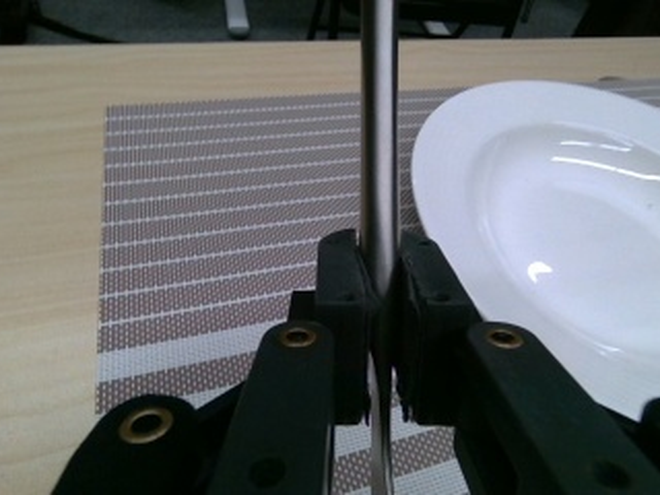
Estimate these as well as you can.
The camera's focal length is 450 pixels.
Q1. Which one is closer to the lens, the thin metal utensil @ (376, 133) or the plate @ (613, 217), in this image? Tell me briefly.
A1. Going with the thin metal utensil.

Q2. camera-to-surface at (500, 130) minus camera-to-surface at (114, 357), in cm? Tell me briefly.
A2. The surface at (500, 130) is farther by 7 cm.

Q3. How far off is the striped placemat @ (221, 207) from whoever took this picture, in cm? Tell me briefly.
A3. About 22 cm.

Q4. What is the distance between the camera and the surface at (417, 271), in cm? Tell me briefly.
A4. Approximately 9 cm.

Q5. In terms of depth, which comes first from the camera: the surface at (343, 273) or the surface at (13, 248)? Tell me briefly.
A5. I'd say the surface at (343, 273).

Q6. Can you tell how far the surface at (234, 182) is from the camera, in cm? Tell me briefly.
A6. The surface at (234, 182) sits about 23 cm away.

